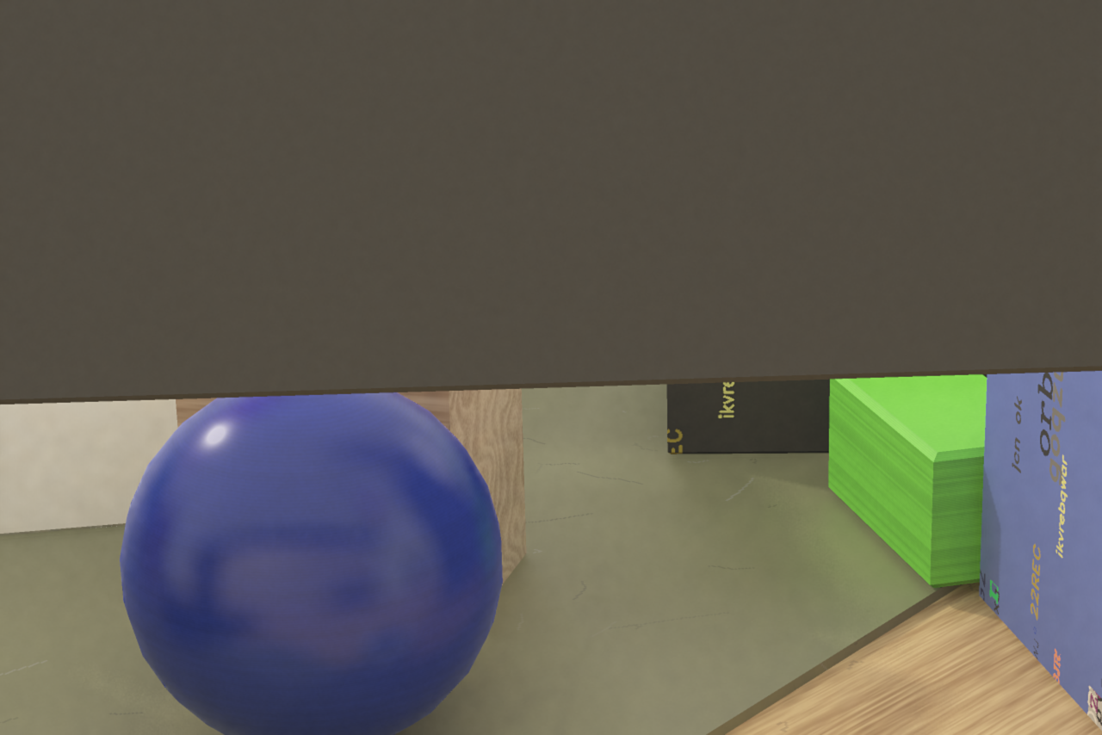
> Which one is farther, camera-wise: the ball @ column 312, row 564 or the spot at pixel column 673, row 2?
the ball @ column 312, row 564
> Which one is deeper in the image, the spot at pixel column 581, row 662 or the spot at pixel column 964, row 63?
the spot at pixel column 581, row 662
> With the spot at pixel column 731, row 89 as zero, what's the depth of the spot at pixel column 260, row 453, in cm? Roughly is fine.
11 cm
